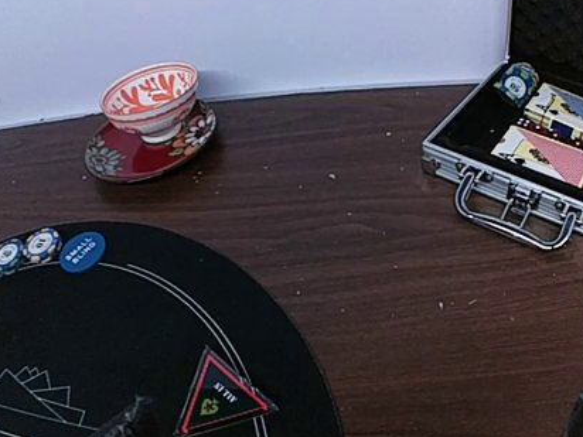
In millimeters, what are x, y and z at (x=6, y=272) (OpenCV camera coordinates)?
(-278, 56, 411)

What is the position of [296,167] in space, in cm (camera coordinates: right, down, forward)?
(0.5, -5.0, 47.2)

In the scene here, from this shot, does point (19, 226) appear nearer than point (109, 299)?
No

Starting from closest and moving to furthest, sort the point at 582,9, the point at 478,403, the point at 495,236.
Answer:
the point at 478,403, the point at 495,236, the point at 582,9

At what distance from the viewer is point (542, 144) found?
0.405 m

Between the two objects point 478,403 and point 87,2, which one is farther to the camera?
point 87,2

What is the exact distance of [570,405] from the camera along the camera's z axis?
0.258 meters

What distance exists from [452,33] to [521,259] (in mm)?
319

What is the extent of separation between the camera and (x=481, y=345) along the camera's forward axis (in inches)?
11.96

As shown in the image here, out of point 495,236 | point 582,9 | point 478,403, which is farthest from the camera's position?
point 582,9

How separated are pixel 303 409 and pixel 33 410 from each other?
0.204 metres

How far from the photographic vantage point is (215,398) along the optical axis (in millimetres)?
302

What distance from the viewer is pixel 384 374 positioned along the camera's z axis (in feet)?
0.995

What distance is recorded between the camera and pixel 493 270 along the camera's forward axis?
34.6cm

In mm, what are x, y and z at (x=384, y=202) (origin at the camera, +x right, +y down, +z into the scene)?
(82, -14, 418)

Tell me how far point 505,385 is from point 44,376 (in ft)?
1.100

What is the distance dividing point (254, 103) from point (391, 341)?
14.06 inches

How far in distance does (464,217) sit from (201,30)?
1.261 ft

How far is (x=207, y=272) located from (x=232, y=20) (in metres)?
0.321

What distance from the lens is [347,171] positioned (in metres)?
0.457

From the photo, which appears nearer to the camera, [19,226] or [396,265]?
[396,265]

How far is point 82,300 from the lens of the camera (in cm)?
38.1

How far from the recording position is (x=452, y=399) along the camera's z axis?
0.921 ft
